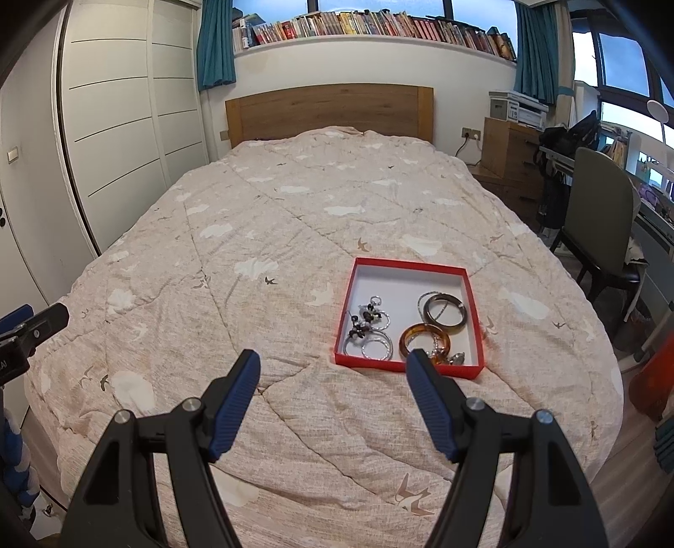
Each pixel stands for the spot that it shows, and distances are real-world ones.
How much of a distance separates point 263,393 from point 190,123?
6.839 feet

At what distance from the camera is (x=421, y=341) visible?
1.200ft

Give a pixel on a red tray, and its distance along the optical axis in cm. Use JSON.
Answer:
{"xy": [350, 304], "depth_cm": 42.0}

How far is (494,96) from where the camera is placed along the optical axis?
125.6cm

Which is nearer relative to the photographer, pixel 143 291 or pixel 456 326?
pixel 456 326

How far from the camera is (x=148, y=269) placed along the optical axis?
528mm

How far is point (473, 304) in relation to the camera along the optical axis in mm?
367

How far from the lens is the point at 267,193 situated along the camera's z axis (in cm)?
88.2

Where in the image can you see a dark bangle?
(447,312)

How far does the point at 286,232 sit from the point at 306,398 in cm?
43.3

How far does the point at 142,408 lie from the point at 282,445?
0.735 ft

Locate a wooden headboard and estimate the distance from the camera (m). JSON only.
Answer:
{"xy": [329, 110], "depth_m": 1.558}

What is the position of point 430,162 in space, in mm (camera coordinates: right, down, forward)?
(480, -602, 1118)

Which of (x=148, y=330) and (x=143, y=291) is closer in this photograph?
(x=148, y=330)

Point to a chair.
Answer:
(603, 219)

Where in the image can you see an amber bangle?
(407,337)

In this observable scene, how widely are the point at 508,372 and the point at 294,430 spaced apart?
0.297m

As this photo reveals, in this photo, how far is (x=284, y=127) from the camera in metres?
1.653

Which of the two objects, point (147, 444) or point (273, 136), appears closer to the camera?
point (147, 444)

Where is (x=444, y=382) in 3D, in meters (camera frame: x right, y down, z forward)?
(0.041, 0.036, 0.083)

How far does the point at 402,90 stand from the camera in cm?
140.8

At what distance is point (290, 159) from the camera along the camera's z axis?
122.8 centimetres
